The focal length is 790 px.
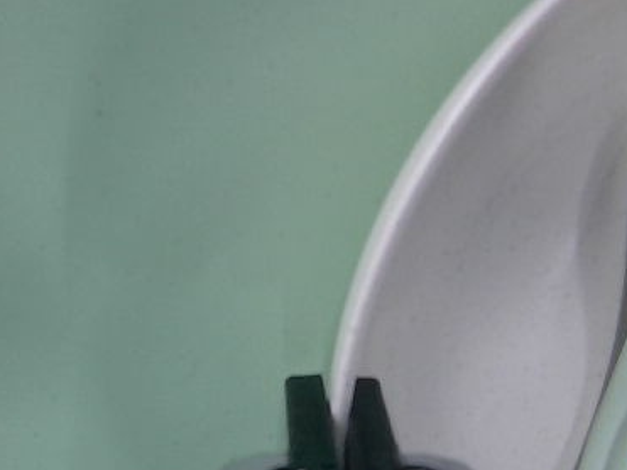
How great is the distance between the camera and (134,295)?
0.16m

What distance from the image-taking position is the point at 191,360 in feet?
0.55

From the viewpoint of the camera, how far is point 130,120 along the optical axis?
0.487 ft

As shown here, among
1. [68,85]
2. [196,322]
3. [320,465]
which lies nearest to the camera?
[320,465]

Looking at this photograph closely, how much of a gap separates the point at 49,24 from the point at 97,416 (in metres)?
0.08

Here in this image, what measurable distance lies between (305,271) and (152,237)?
0.03 m

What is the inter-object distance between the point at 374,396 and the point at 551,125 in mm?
66

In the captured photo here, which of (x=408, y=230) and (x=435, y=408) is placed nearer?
(x=408, y=230)

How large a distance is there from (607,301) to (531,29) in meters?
0.07

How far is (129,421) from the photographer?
0.541ft

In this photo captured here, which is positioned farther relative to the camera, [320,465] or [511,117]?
[511,117]

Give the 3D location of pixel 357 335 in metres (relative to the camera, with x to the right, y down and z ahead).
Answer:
(0.008, 0.019, 0.152)

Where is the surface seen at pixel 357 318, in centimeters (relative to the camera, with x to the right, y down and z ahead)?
(0.8, 1.6, 15.2)

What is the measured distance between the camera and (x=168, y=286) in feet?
0.53

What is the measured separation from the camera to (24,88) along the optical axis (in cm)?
14.0

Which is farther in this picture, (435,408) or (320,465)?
(435,408)

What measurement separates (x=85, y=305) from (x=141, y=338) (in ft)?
0.04

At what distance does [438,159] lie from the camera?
0.491 feet

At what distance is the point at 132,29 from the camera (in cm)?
14.4

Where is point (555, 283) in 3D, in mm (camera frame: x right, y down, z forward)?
(53, 11, 177)

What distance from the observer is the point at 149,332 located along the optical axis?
0.16 m

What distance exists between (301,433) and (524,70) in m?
0.08

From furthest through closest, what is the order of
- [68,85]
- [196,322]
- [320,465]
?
1. [196,322]
2. [68,85]
3. [320,465]
